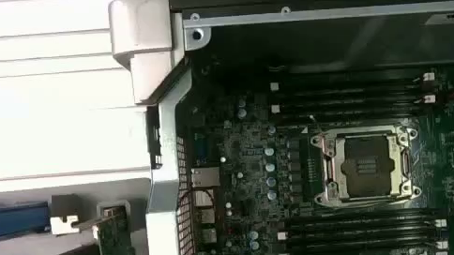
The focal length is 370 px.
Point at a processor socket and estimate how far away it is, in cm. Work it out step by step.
Location: (366, 164)
Edge pixels: (323, 169), (410, 162)
Span in pixels = sqrt((410 - 323)^2 + (169 - 162)^2) = 87 px
Physical span: about 8.4 cm
Distance from the camera = focal length * physical span / span in pixels = 370 * 8.4 / 87 = 35.7 cm
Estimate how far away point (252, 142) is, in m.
0.355
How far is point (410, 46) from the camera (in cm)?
29.9
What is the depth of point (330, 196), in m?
0.354
